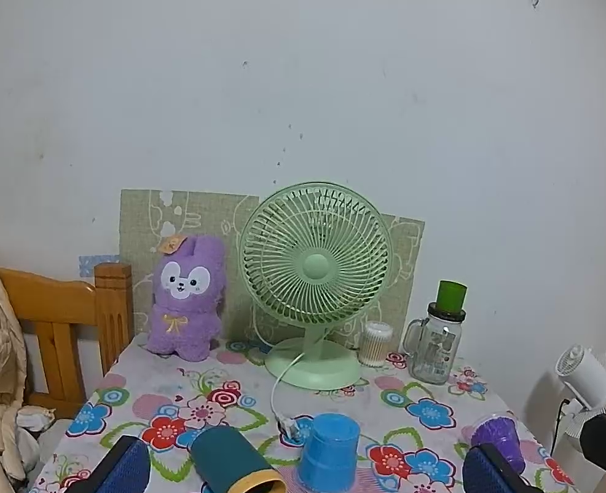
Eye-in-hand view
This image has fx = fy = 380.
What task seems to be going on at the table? Probably picking up or arranging cups
How far do you reckon the green desk fan at (x=316, y=282) is from the purple plush bunny at (x=185, y=298), in m? 0.248 m
I need to know if the purple plush bunny at (x=185, y=298) is closer than 1 m to the camera. Write 1 for yes and 0 for no. 1
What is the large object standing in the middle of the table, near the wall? A fan
Is the green desk fan at (x=316, y=282) farther from the camera than the dark teal cup at (x=236, y=473), or is it the other way around? the green desk fan
Depth estimate for the spot at (x=455, y=202), please. Use m. 0.742 m
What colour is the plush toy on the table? Purple
